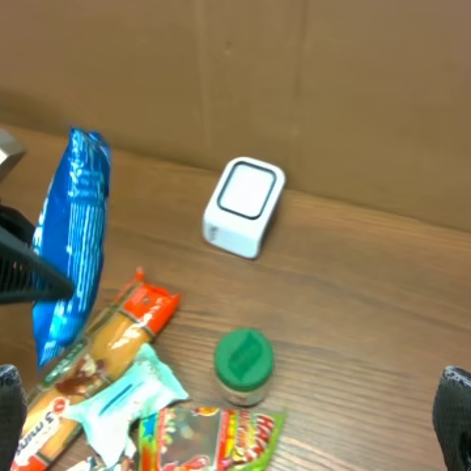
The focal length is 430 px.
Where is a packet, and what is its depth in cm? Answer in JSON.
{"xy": [211, 438], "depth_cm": 44.5}
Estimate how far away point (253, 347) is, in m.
0.47
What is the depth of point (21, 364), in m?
0.56
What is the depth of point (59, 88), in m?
0.74
